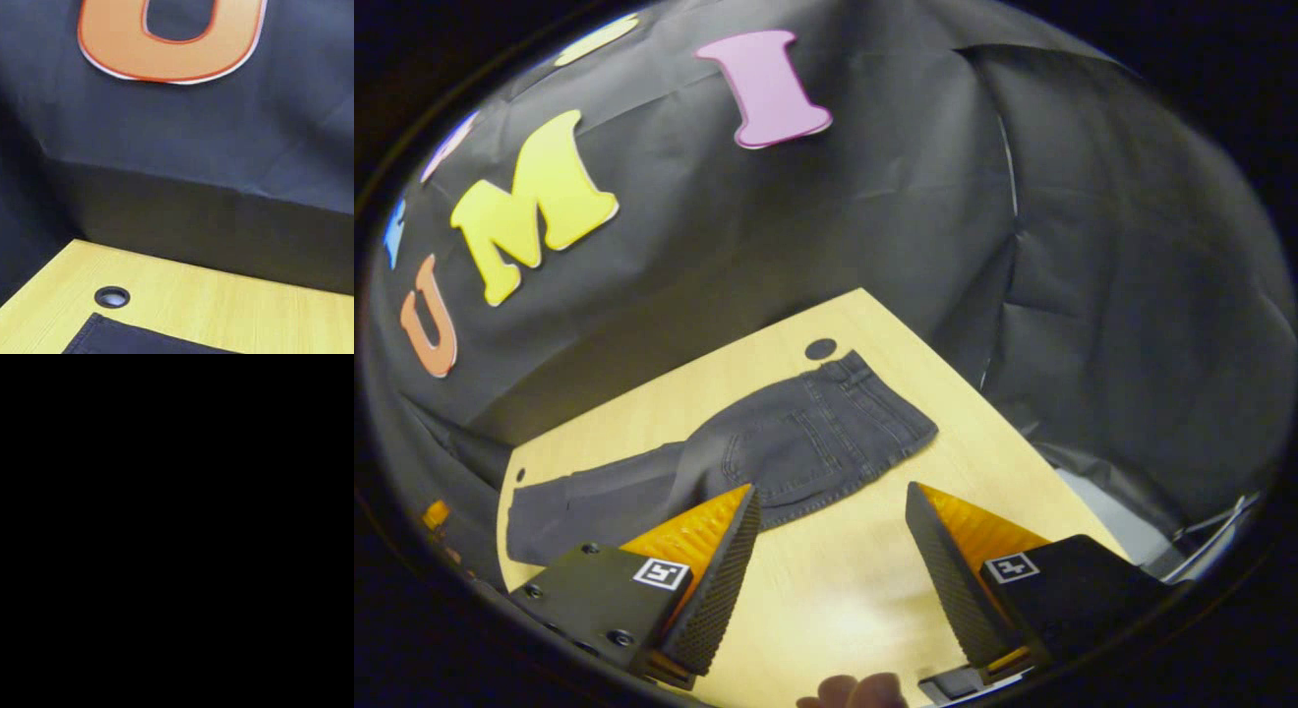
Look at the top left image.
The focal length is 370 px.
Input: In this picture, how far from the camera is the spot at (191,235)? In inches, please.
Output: Approximately 21.2 inches.
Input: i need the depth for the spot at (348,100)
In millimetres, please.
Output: Looks like 399 millimetres.
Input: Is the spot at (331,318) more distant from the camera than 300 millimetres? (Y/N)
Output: Y
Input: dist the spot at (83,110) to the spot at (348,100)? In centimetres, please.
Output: I get 35.4 centimetres.
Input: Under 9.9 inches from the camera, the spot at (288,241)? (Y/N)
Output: N
